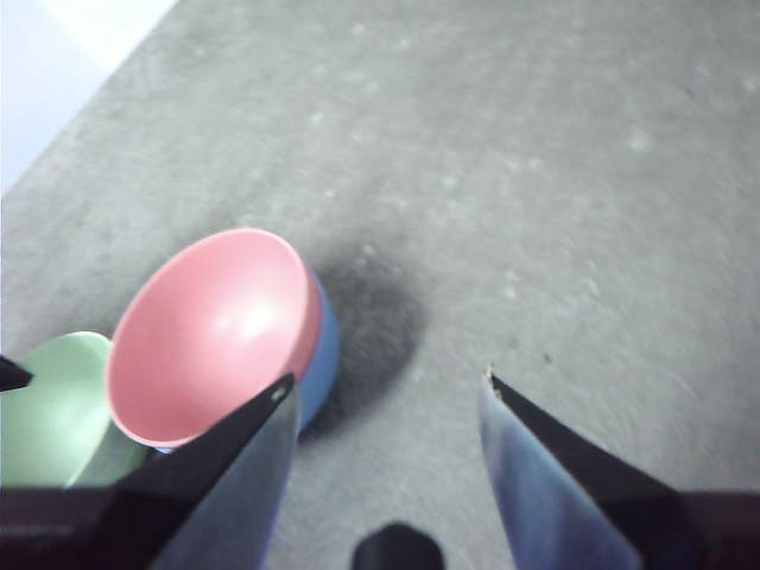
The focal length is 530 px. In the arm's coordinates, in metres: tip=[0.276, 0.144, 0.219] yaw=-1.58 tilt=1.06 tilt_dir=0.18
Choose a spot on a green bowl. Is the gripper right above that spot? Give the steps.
Green bowl: pixel (52, 410)
Going straight down, the gripper lands at: (509, 557)
Offset right in the picture ≈ -0.358 m
Offset up in the picture ≈ 0.127 m
Picture right, in the arm's axes = (cos(yaw), sin(yaw)) = (cos(-1.58), sin(-1.58)) = (-0.009, -1.000)
Picture up, in the arm's axes = (-sin(yaw), cos(yaw)) = (1.000, -0.009)
Move = offset right · picture right + offset up · picture up = -0.358 · (-0.009, -1.000) + 0.127 · (1.000, -0.009) = (0.130, 0.357) m
New position = tip + move = (0.276, 0.144) + (0.130, 0.357) = (0.406, 0.501) m
Length of the move = √(0.130² + 0.357²) = 0.380 m
Lined up (within 0.02 m)? 0.380 ≥ 0.02, so no
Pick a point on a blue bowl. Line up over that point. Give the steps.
Blue bowl: pixel (322, 356)
Going straight down, the gripper lands at: (509, 557)
Offset right in the picture ≈ -0.087 m
Offset up in the picture ≈ 0.098 m
Picture right, in the arm's axes = (cos(yaw), sin(yaw)) = (cos(-1.58), sin(-1.58)) = (-0.009, -1.000)
Picture up, in the arm's axes = (-sin(yaw), cos(yaw)) = (1.000, -0.009)
Move = offset right · picture right + offset up · picture up = -0.087 · (-0.009, -1.000) + 0.098 · (1.000, -0.009) = (0.099, 0.086) m
New position = tip + move = (0.276, 0.144) + (0.099, 0.086) = (0.375, 0.230) m
Length of the move = √(0.099² + 0.086²) = 0.131 m
Already lined up (within 0.02 m)? 0.131 ≥ 0.02, so no
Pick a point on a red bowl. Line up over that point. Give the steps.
Red bowl: pixel (214, 334)
Going straight down, the gripper lands at: (509, 557)
Offset right in the picture ≈ -0.189 m
Offset up in the picture ≈ 0.149 m
Picture right, in the arm's axes = (cos(yaw), sin(yaw)) = (cos(-1.58), sin(-1.58)) = (-0.009, -1.000)
Picture up, in the arm's axes = (-sin(yaw), cos(yaw)) = (1.000, -0.009)
Move = offset right · picture right + offset up · picture up = -0.189 · (-0.009, -1.000) + 0.149 · (1.000, -0.009) = (0.151, 0.188) m
New position = tip + move = (0.276, 0.144) + (0.151, 0.188) = (0.427, 0.332) m
Length of the move = √(0.151² + 0.188²) = 0.241 m
Already lined up (within 0.02 m)? 0.241 ≥ 0.02, so no
